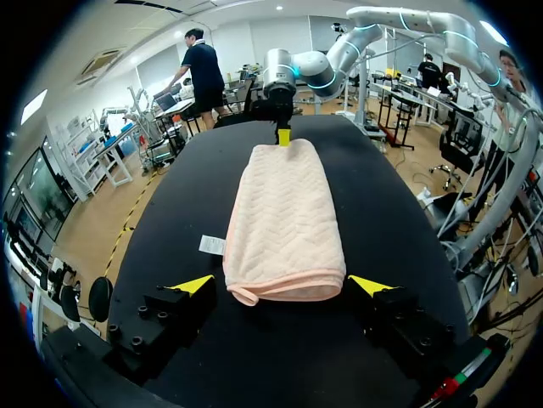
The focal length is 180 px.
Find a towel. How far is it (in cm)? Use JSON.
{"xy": [283, 252], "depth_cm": 22.2}
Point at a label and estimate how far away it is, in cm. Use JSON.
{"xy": [214, 246], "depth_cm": 27.5}
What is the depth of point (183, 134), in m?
2.130
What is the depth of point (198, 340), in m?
0.183
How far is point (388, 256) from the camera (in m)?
0.241
